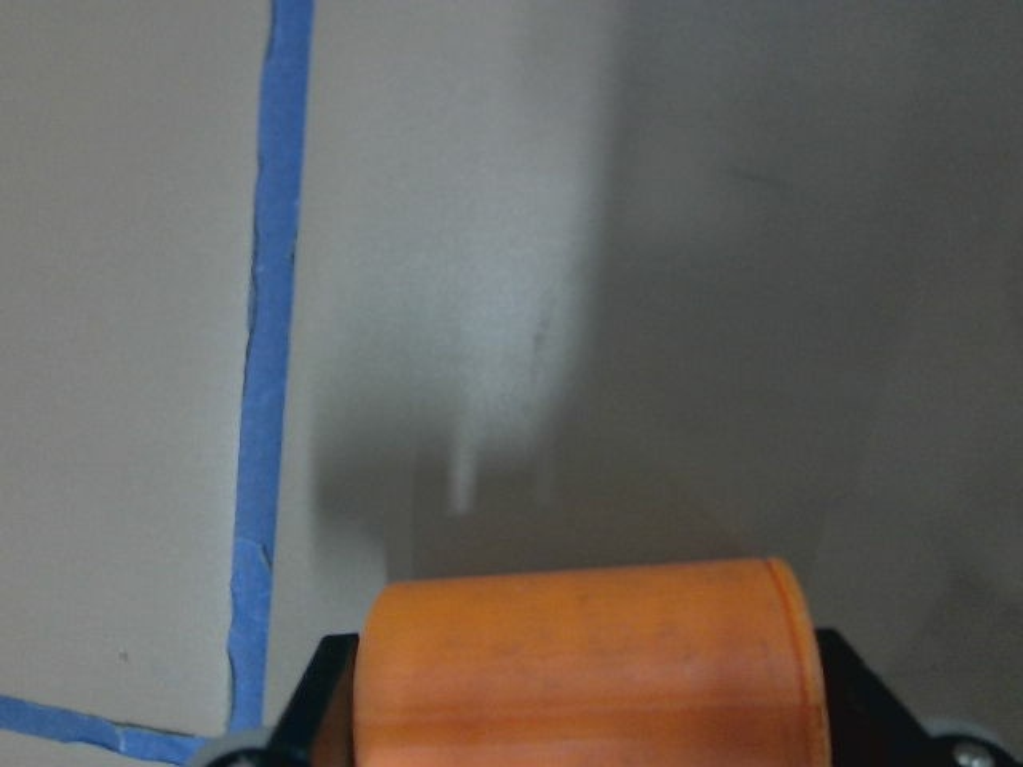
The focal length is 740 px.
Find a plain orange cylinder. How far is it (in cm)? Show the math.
Pixel: (584, 662)
Opposite edges: (357, 663), (820, 663)
Apparent span = 820 - 357 = 463 px
True span ≈ 7.9 cm
Depth = focal length · true span / apparent span = 740 · 7.9 / 463 = 12.6 cm
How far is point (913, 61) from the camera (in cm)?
13.9
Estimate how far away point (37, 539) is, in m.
0.180
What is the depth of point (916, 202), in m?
0.144
